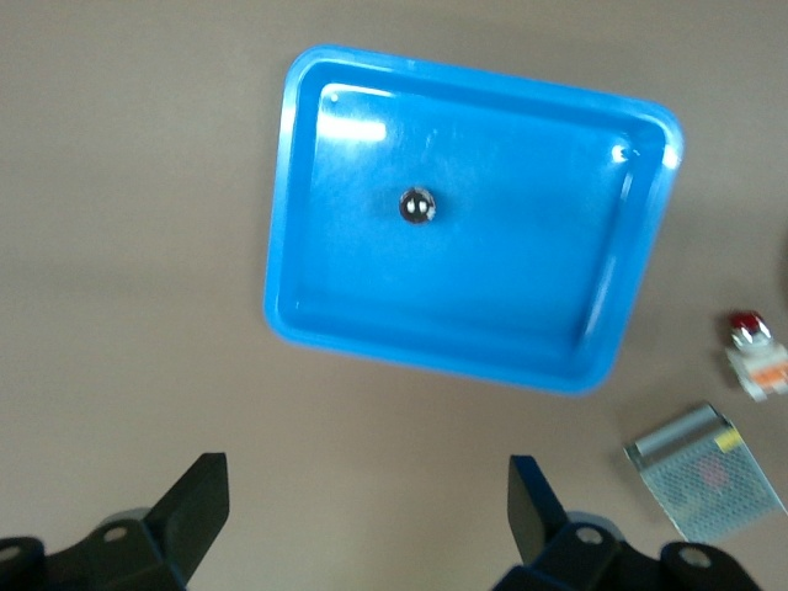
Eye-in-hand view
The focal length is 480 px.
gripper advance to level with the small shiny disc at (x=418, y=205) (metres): 0.245
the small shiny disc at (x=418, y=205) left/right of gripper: right
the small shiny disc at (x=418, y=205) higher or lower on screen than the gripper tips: higher
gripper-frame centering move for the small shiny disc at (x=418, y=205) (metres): 0.027 right and 0.121 up
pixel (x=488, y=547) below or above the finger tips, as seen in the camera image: below
